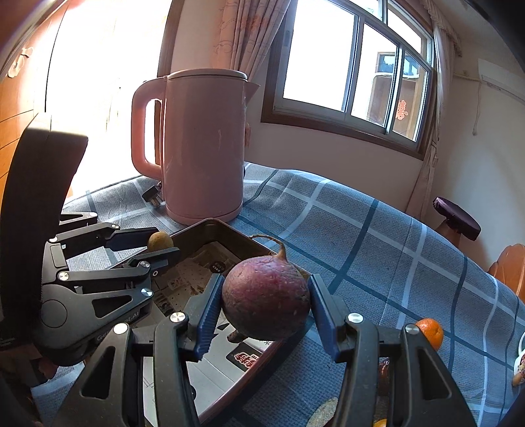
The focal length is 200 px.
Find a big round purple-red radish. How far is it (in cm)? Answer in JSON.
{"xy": [265, 292], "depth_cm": 9.1}
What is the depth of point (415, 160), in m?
1.565
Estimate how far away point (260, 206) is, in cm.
36.4
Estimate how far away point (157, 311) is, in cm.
16.8
